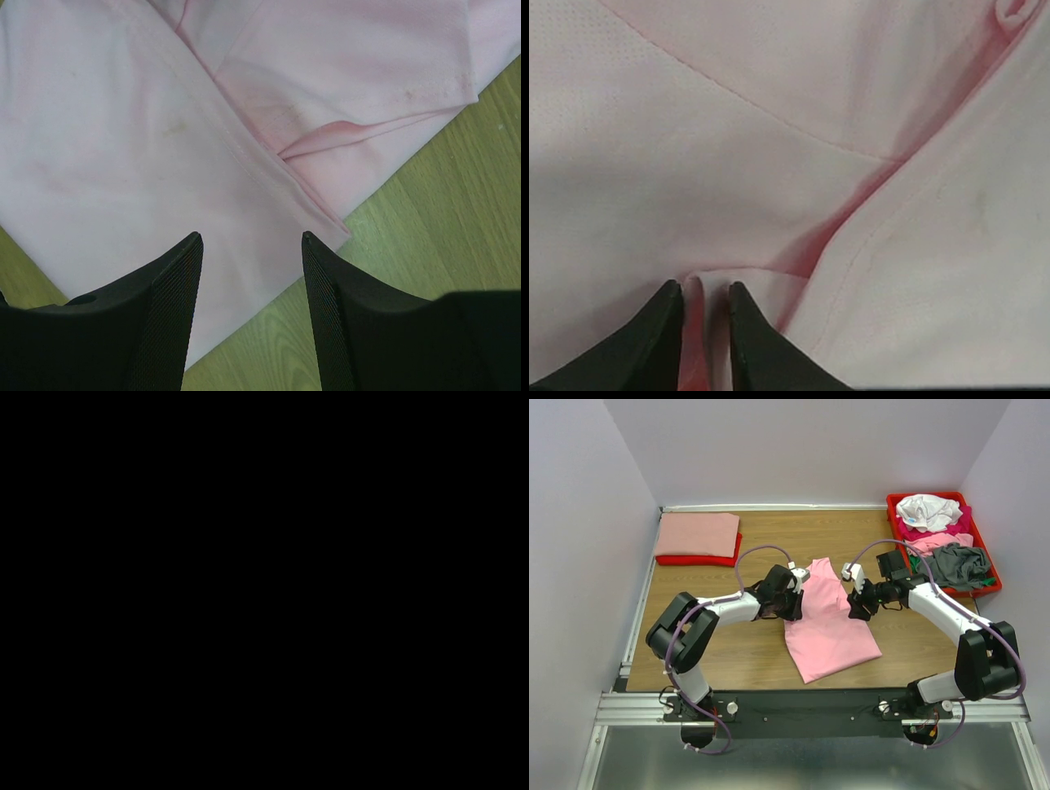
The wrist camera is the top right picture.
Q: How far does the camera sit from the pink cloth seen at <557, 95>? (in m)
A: Looks like 0.124 metres.
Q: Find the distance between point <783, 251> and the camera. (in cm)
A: I'd say 16.1 centimetres.
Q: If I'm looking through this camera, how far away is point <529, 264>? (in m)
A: Roughly 0.132 metres from the viewpoint.
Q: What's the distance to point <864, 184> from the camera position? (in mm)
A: It's 165 millimetres away.
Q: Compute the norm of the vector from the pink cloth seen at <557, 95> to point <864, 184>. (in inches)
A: 3.5 inches
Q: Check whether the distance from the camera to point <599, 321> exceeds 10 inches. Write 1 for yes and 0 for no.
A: 0
